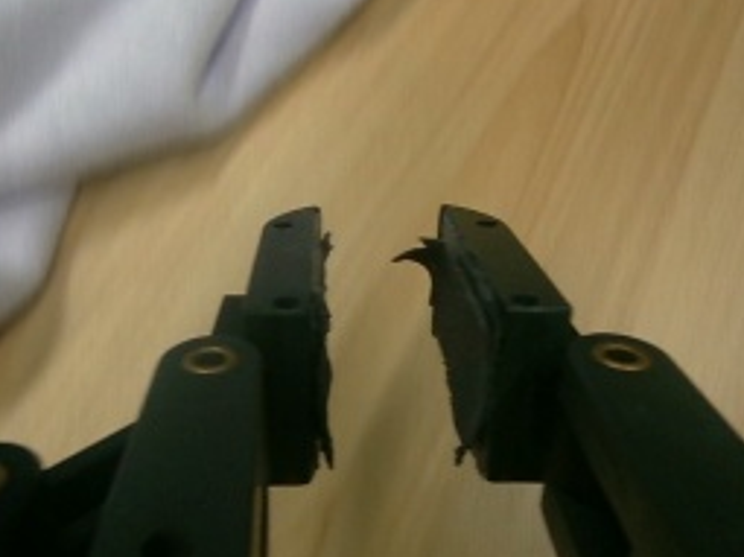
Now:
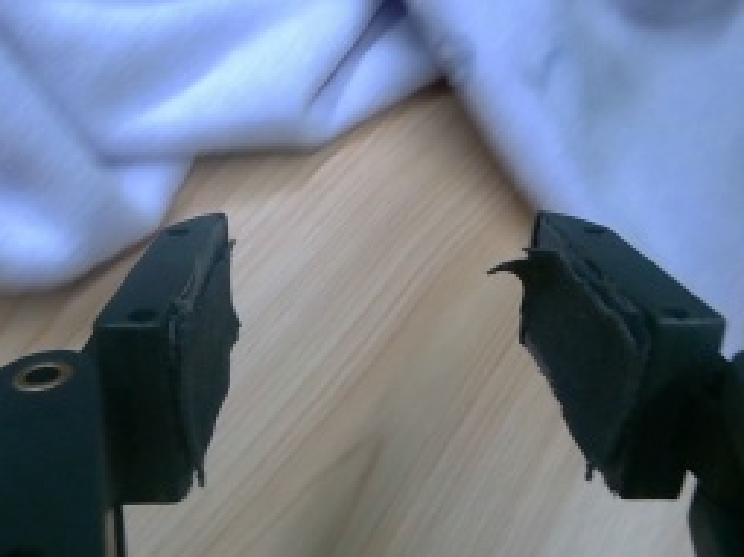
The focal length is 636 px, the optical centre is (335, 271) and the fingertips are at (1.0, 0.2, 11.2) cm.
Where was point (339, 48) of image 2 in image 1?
[222, 5]
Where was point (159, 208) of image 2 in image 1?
[36, 260]
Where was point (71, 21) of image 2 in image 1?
out of view
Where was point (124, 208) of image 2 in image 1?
out of view
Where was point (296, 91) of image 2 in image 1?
[176, 73]
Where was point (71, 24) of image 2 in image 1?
out of view
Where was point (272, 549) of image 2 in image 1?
out of view
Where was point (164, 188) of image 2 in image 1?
[40, 231]
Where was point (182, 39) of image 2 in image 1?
[14, 32]
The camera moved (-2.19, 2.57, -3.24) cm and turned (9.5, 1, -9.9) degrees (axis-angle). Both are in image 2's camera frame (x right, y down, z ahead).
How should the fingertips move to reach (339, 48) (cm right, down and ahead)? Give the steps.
Match in image 1: (222, 5)
Lens distortion: small
Without the rotation = (222, 5) rotated by (-9.5, -1, 9.9) degrees = (253, 106)
Shift in x = 253 - 339 = -86 px
Pixels from centre = 253 - 335 = -82 px
Depth = (focal length · move right - pixels from centre · move ahead) / shift = (636 · (-2.19) - (-82) · (-3.24)) / (-86) = (-1392.84 - 265.68) / (-86) = -1658.52 / (-86) = 19.3 cm
Right of the camera = (x - centre x) · depth / focal length = (339 - 335) · 19.3 / 636 = 0.1 cm
Down from the camera = (y - centre y) · depth / focal length = (48 - 271) · 19.3 / 636 = -6.8 cm
From the fingertips = (right, down, depth) - fingertips = (0.1, -6.8, 19.3) - (1.0, 0.2, 11.2) = (-0.9, -7.0, 8.1) cm
Is that point where the fingertips would close? no
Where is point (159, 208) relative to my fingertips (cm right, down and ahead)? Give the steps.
Match in image 1: (36, 260)
Lens distortion: small
Without the rotation = (36, 260) rotated by (-9.5, -1, 9.9) degrees = (18, 313)
Shift in x = 18 - 159 = -141 px
Pixels from centre = 18 - 335 = -317 px
Depth = (focal length · move right - pixels from centre · move ahead) / shift = (636 · (-2.19) - (-317) · (-3.24)) / (-141) = (-1392.84 - 1027.08) / (-141) = -2419.92 / (-141) = 17.2 cm
Right of the camera = (x - centre x) · depth / focal length = (159 - 335) · 17.2 / 636 = -4.8 cm
Down from the camera = (y - centre y) · depth / focal length = (208 - 271) · 17.2 / 636 = -1.7 cm
From the fingertips = (right, down, depth) - fingertips = (-4.8, -1.7, 17.2) - (1.0, 0.2, 11.2) = (-5.8, -1.9, 6.0) cm
Is that point where the fingertips would close? no
